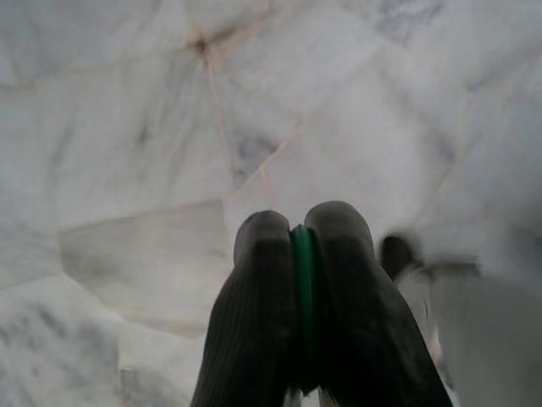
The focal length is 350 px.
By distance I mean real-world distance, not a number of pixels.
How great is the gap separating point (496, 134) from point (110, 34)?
0.807 m

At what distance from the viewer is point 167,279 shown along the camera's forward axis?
0.667 metres

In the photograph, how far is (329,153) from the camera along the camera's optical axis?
2.104 ft

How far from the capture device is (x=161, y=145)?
26.82 inches

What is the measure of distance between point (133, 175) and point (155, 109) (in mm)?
140

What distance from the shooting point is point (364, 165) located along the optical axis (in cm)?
63.4

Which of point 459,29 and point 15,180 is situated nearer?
point 459,29

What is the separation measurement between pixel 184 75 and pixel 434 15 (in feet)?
1.596

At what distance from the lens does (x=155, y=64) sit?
0.692m

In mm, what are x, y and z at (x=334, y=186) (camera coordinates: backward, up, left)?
(-638, 32, -110)

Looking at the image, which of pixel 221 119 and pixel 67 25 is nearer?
pixel 221 119

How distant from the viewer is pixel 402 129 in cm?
63.0

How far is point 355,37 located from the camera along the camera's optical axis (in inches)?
25.34

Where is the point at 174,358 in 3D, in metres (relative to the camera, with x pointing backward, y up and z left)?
(-0.670, -0.304, 0.199)

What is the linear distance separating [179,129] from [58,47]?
40.6 centimetres

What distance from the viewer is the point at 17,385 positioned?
698 millimetres

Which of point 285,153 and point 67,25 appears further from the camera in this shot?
point 67,25

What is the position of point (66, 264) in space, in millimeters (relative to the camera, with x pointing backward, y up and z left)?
(-701, -125, 430)

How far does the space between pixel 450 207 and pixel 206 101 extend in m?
0.500

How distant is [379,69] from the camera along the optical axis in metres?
0.638

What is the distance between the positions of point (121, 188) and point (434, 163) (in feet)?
1.997
